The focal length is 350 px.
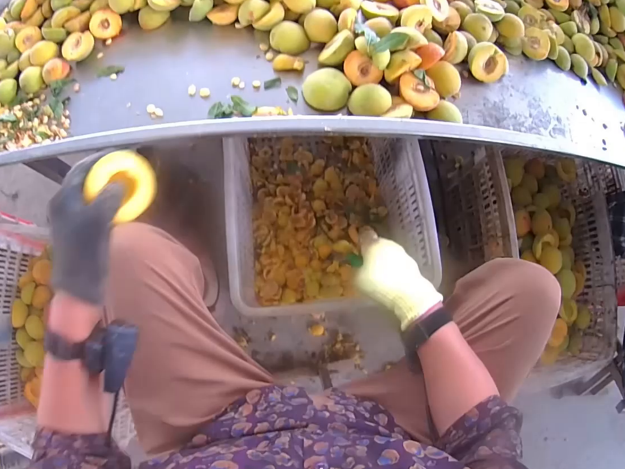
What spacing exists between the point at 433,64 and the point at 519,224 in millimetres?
433

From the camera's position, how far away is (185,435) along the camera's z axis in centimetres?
35.5

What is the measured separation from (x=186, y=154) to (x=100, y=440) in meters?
0.753

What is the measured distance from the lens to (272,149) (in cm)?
90.9

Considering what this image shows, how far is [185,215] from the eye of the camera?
75.1 centimetres

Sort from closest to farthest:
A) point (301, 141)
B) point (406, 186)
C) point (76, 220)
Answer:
point (76, 220) → point (406, 186) → point (301, 141)

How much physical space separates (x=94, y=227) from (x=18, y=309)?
647 millimetres

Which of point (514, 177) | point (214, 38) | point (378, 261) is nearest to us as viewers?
point (378, 261)

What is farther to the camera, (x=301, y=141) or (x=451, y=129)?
(x=301, y=141)

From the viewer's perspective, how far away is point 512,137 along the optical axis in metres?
0.455

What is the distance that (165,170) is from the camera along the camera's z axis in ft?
2.526

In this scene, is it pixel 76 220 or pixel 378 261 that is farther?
pixel 378 261

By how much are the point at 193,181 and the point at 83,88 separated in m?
0.379

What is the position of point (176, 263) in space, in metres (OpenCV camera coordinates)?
(-0.165, 0.036, 0.402)

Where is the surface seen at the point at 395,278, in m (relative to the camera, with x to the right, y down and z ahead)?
(0.106, 0.053, 0.428)

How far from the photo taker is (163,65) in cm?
51.5

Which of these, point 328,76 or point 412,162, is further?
point 412,162

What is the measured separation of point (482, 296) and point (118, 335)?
434 mm

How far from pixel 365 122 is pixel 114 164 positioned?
30.8 centimetres

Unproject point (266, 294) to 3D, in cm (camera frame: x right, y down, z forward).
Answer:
(-9.6, 12.5, 72.3)

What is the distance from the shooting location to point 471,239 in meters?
0.796

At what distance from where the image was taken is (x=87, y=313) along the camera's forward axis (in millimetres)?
254

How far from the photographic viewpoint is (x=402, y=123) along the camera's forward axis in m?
0.444
